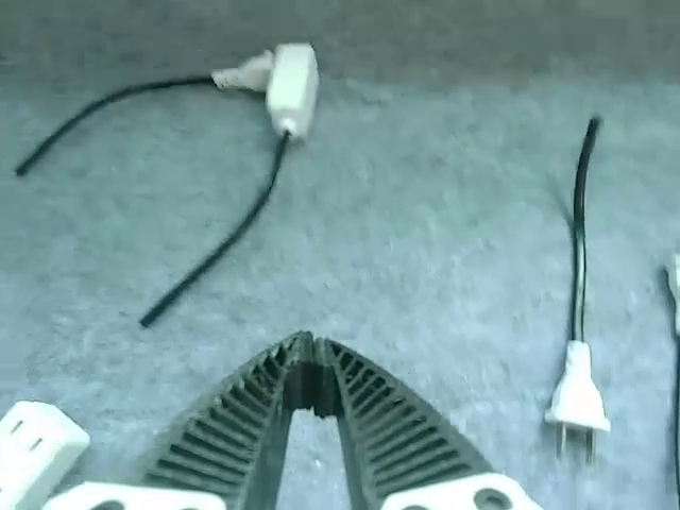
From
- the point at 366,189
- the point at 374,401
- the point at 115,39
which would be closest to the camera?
the point at 374,401

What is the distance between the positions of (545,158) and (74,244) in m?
0.262

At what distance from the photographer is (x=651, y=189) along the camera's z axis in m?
0.270

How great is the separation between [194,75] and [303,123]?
0.084 metres

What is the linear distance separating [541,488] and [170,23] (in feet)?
1.133

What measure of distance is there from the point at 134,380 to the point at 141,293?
4.3cm

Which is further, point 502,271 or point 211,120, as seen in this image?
point 211,120

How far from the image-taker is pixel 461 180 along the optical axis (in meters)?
0.271

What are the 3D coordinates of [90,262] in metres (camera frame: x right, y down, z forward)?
(-0.133, 0.004, 0.245)

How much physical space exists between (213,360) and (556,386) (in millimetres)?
159

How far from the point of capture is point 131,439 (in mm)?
208

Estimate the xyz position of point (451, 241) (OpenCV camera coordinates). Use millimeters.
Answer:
(53, -8, 253)

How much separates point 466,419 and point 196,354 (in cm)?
12.8

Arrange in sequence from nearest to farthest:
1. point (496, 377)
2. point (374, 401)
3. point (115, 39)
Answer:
point (374, 401) → point (496, 377) → point (115, 39)

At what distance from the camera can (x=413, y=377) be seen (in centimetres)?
22.1

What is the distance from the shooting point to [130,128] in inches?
11.16

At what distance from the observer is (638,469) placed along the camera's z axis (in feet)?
0.676

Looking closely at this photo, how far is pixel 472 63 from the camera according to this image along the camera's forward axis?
313 millimetres

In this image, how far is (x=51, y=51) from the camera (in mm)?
310

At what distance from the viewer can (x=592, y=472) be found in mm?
205

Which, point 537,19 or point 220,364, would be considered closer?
point 220,364

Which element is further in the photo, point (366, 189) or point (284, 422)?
point (366, 189)

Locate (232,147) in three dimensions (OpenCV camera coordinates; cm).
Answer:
(-6.9, -6.3, 27.9)
